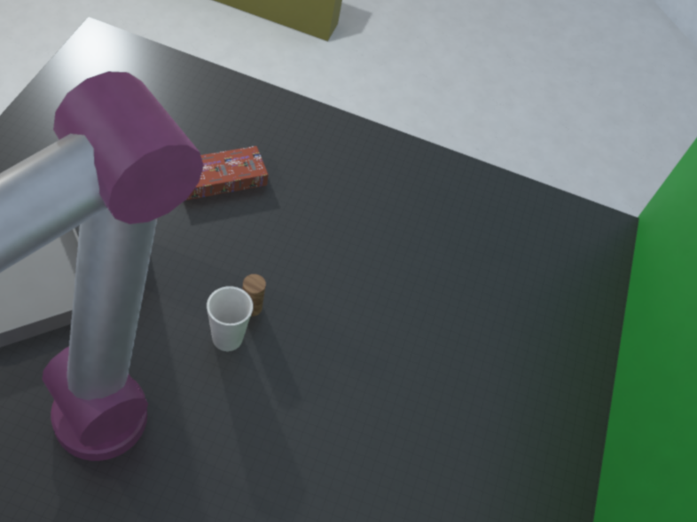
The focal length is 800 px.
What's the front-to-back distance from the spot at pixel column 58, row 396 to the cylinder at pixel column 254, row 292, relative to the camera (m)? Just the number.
0.20
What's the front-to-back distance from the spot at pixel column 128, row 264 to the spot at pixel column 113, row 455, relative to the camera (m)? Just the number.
0.29
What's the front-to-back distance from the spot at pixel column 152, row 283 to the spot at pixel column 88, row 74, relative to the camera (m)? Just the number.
0.26
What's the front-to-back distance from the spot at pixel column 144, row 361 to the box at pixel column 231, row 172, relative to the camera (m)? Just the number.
0.21
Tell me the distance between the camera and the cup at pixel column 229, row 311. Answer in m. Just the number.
1.32
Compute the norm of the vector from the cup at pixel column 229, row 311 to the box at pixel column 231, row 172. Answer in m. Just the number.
0.31
